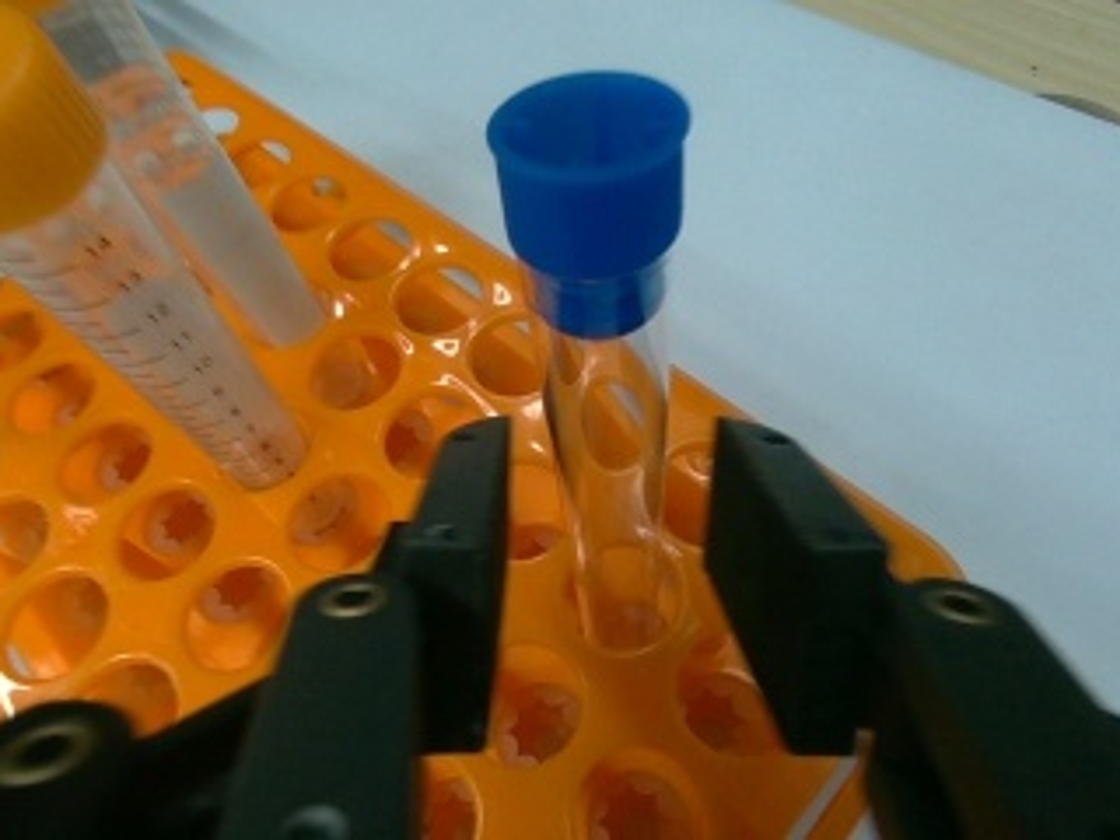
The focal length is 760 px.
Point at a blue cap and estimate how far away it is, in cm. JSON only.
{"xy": [589, 173], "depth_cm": 5.7}
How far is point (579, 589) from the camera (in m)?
0.116
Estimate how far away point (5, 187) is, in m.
0.068
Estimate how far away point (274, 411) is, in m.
0.127
